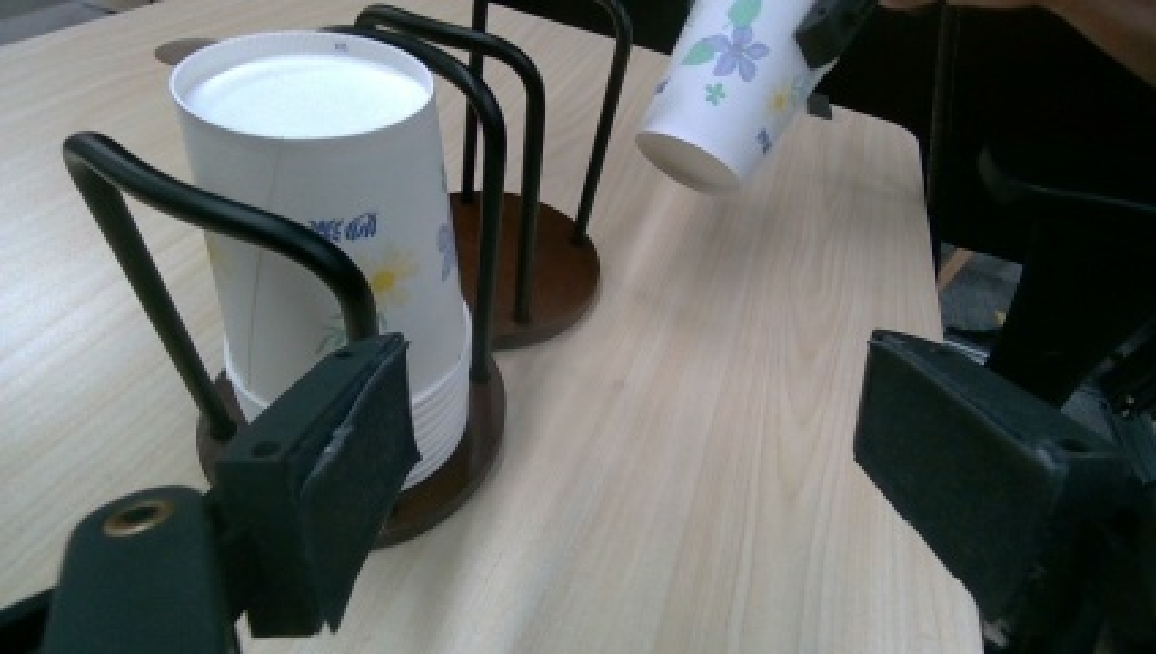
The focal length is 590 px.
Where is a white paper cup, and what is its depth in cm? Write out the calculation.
Position in the image: (740, 80)
Edges: (672, 60), (795, 113)
Apparent span = sqrt((795 - 672)^2 + (113 - 60)^2) = 134 px
Actual span: about 5.6 cm
Depth = focal length * actual span / apparent span = 590 * 5.6 / 134 = 24.7 cm
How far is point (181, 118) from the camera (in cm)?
11.7
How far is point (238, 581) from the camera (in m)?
0.063
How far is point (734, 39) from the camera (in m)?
0.233
